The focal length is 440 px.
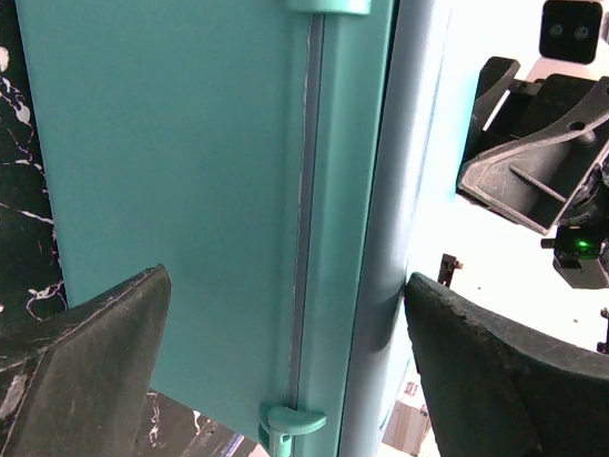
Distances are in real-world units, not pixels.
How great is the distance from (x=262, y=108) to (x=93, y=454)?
0.094 meters

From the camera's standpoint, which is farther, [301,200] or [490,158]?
[490,158]

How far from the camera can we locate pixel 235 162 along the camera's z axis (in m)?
0.130

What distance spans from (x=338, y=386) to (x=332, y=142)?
7.9 cm

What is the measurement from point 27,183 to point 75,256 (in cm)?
3.7

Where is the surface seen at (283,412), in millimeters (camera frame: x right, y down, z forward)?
(-7, 63, 149)

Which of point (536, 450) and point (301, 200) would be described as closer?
point (536, 450)

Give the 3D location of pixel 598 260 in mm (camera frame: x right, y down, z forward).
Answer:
(243, 26, 364)

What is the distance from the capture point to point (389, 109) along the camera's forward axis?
10.8 cm

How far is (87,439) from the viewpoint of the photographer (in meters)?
0.091

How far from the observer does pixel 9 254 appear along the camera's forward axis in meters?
0.177

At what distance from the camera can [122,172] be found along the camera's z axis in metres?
0.152

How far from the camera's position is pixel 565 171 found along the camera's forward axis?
0.266 meters

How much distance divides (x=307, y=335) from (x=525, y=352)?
0.234 feet

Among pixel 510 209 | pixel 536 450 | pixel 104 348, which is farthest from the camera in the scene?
pixel 510 209

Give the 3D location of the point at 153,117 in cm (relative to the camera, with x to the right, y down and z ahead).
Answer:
(-4.9, -3.6, 13.8)

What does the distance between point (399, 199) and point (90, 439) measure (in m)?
0.092

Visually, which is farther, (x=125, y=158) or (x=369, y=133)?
(x=125, y=158)

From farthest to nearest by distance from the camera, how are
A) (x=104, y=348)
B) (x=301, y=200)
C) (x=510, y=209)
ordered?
(x=510, y=209) > (x=301, y=200) > (x=104, y=348)

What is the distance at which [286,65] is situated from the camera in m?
0.113

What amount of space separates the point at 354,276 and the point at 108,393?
7.0 cm

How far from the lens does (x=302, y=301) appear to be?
135 mm

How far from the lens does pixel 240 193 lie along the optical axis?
13.3cm
